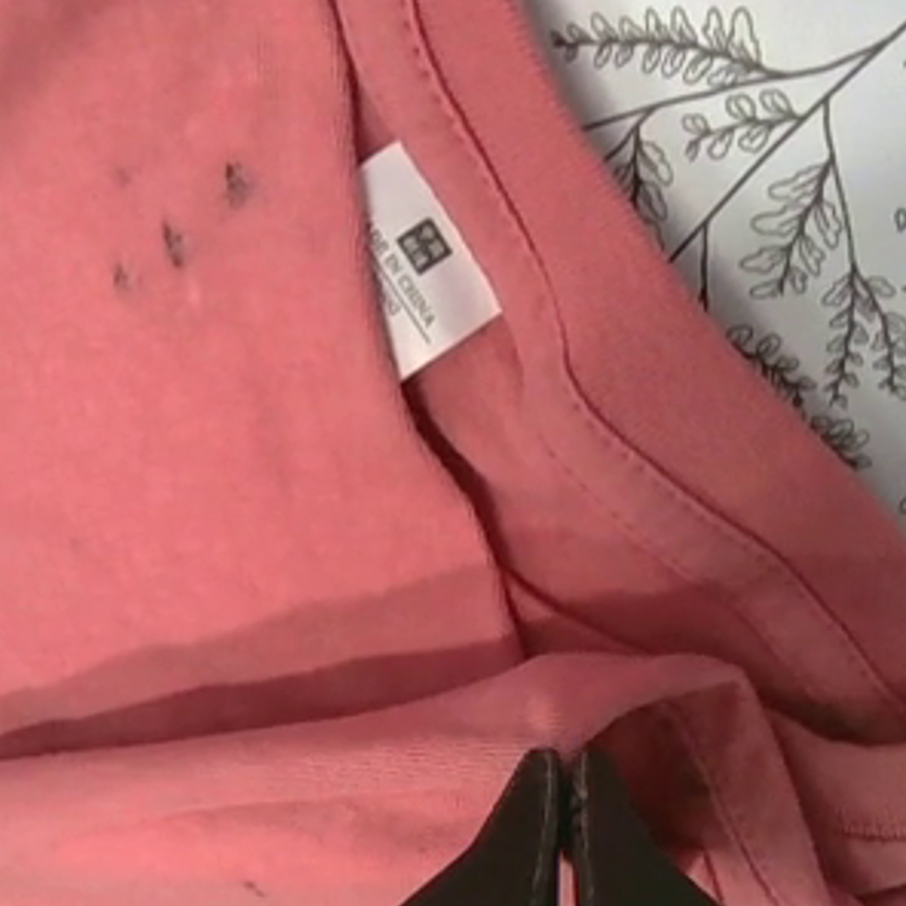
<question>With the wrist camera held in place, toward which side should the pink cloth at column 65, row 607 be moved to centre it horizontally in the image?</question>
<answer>Right.</answer>
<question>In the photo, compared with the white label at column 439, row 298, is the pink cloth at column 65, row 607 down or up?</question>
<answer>Down.</answer>
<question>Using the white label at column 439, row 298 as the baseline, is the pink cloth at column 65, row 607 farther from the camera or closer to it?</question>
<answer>Farther.</answer>
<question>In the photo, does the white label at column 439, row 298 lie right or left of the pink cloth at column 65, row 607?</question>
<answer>Right.</answer>
